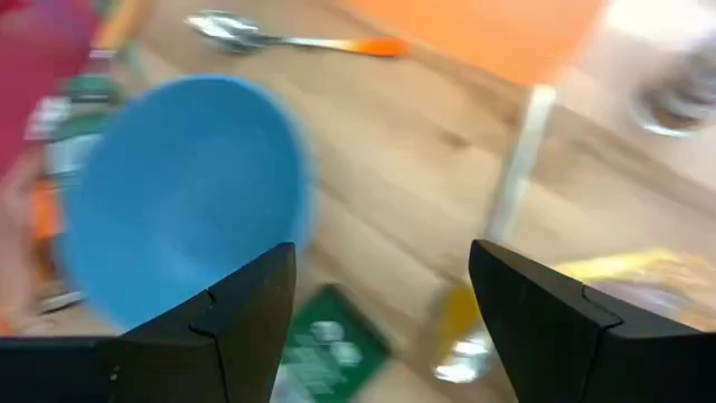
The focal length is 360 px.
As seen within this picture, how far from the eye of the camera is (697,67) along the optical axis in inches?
8.89

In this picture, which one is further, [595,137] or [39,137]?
[39,137]

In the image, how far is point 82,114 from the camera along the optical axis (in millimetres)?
264

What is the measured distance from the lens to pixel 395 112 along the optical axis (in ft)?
0.891

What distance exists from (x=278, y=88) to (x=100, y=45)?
17.4cm

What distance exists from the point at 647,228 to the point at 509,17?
178mm

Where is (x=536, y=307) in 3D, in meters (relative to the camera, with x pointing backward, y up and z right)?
(-0.079, -0.024, 0.039)

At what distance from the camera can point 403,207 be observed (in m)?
0.252

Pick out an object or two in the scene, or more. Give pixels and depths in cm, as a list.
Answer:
- green packet (326,349): 20.5 cm

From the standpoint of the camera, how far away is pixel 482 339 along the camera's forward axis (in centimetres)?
22.1

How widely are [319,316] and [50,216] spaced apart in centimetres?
19.6

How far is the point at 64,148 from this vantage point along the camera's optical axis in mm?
257

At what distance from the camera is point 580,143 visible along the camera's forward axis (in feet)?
0.800

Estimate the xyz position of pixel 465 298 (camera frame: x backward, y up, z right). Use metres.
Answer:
(-0.229, -0.063, 0.069)

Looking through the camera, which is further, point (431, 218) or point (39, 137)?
point (39, 137)

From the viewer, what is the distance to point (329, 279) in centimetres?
24.6

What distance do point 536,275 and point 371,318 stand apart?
0.166 m

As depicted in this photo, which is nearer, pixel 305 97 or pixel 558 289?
pixel 558 289
